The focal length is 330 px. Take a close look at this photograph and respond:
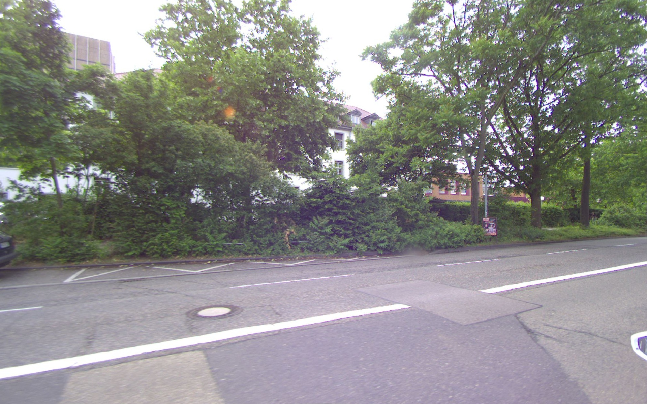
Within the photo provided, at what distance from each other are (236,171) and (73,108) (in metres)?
6.26

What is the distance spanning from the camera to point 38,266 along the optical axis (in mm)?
9312

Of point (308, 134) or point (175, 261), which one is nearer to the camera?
point (175, 261)

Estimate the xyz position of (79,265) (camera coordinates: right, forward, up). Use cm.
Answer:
(-713, 958, -169)

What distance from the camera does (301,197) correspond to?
13.0 m

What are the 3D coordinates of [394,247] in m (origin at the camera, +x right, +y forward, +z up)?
(2.71, 13.22, -1.66)

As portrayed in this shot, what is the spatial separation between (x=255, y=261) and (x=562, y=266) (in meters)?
8.73

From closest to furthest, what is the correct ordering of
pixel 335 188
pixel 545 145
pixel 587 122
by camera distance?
pixel 335 188 < pixel 545 145 < pixel 587 122

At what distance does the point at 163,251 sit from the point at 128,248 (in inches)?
40.1

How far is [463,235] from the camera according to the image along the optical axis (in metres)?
15.4

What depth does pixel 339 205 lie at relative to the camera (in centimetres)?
1352

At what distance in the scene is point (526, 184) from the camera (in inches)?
809

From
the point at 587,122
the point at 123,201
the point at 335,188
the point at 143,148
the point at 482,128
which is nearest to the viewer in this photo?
the point at 123,201

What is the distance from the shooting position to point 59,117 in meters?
11.4

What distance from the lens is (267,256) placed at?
1140 centimetres

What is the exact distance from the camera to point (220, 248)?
37.0 feet

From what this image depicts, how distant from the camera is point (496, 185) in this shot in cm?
2118

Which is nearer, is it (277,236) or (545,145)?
(277,236)

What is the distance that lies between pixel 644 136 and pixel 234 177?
39.5 metres

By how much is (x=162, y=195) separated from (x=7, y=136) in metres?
4.47

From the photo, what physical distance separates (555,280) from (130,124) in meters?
12.4

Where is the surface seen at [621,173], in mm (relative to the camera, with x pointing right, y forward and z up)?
(30199, 33888, 3065)

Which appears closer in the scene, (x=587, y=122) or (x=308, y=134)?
(x=308, y=134)
